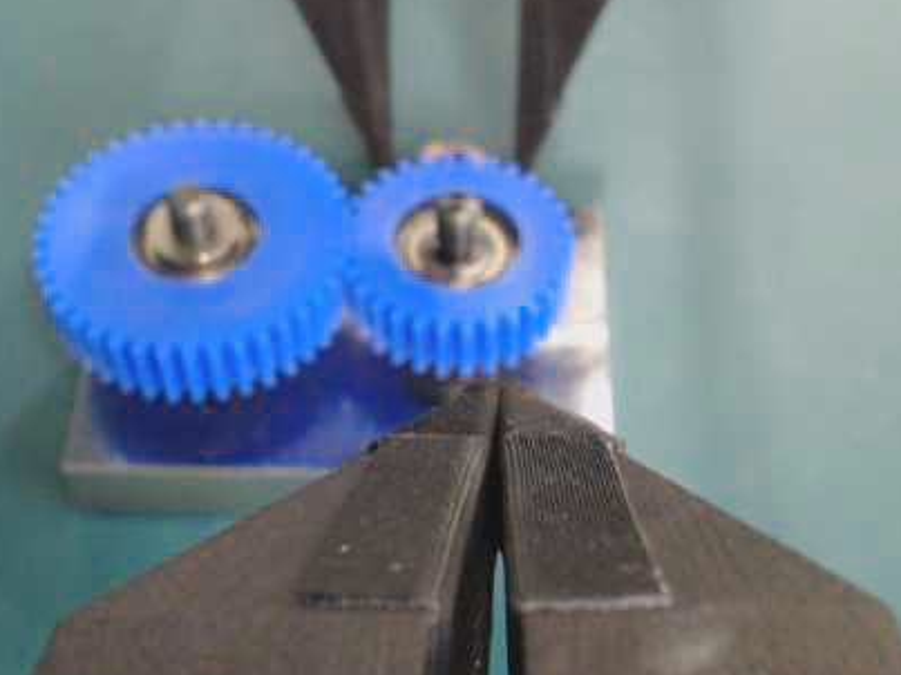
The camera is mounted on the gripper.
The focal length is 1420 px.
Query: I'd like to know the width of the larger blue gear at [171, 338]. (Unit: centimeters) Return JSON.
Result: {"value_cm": 7.9}
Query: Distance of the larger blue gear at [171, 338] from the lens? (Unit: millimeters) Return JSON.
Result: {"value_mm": 351}
